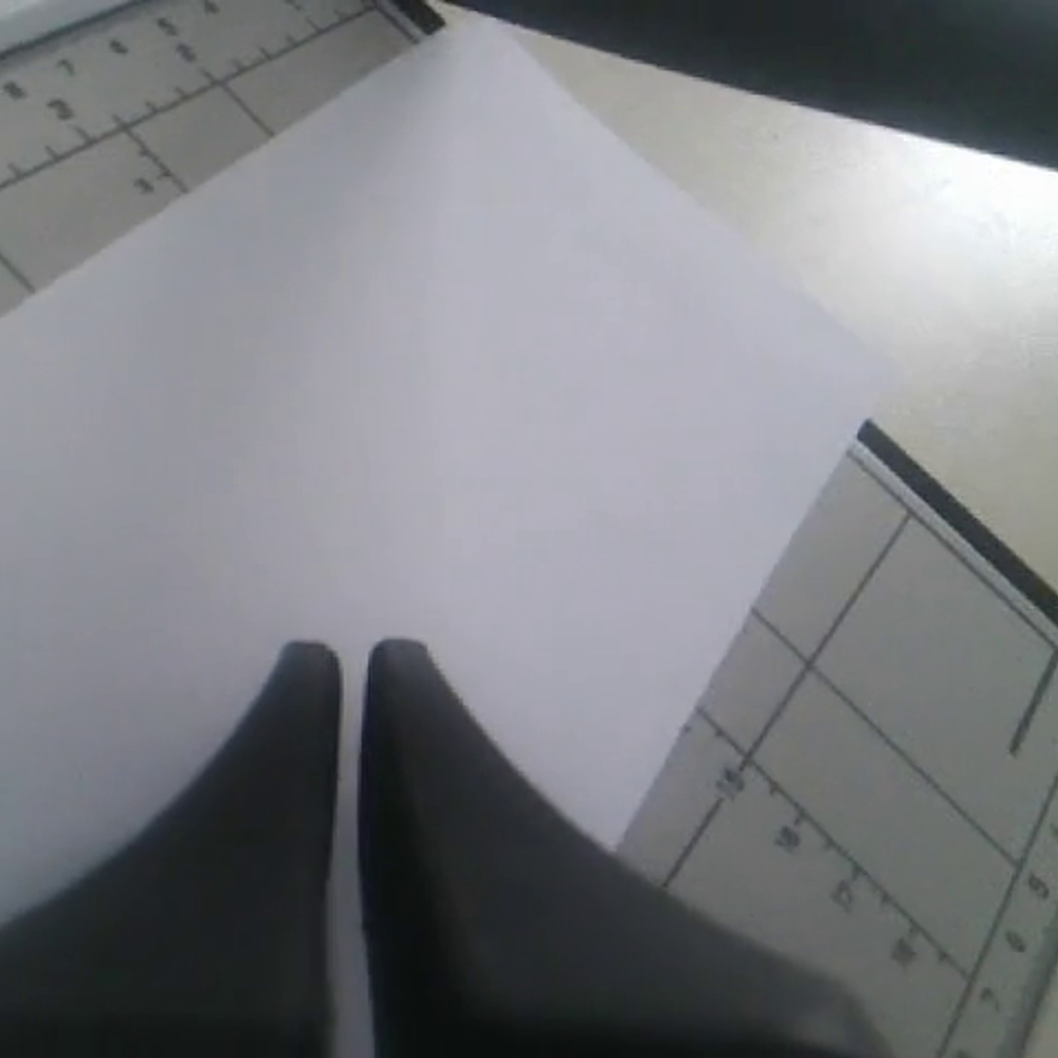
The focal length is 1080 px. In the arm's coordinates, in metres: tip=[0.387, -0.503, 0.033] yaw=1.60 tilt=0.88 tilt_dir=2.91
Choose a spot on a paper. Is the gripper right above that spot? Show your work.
Paper: pixel (329, 375)
Where the gripper would land: (346, 798)
Gap right in the picture ≈ -0.002 m
Gap up in the picture ≈ 0.062 m
Picture right, in the arm's axes = (cos(yaw), sin(yaw)) = (cos(1.60), sin(1.60)) = (-0.029, 1.000)
Picture up, in the arm's axes = (-sin(yaw), cos(yaw)) = (-1.000, -0.029)
Move = gap right × picture right + gap up × picture up = -0.002 × (-0.029, 1.000) + 0.062 × (-1.000, -0.029) = (-0.062, -0.004) m
Target = tip + move = (0.387, -0.503) + (-0.062, -0.004) = (0.325, -0.507) m
Distance to move = √((-0.062)² + (-0.004)²) = 0.062 m
Lined up (within 0.02 m)? 0.062 ≥ 0.02, so no
